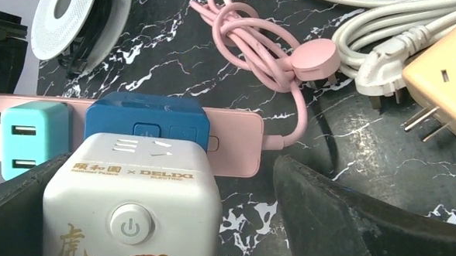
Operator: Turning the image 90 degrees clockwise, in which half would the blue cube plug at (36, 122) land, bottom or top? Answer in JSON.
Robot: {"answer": "top"}
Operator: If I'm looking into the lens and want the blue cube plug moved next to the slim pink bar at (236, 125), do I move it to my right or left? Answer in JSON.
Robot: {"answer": "left"}
